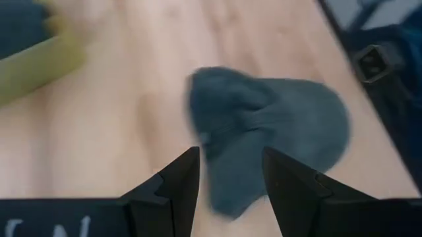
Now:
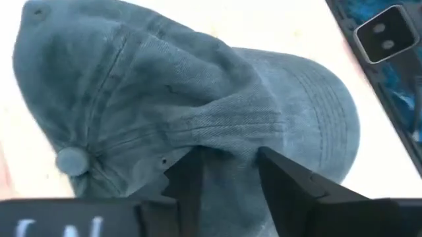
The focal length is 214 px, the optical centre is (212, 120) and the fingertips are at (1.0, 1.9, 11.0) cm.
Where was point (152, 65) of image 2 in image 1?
[235, 94]
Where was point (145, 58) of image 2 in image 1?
[232, 92]
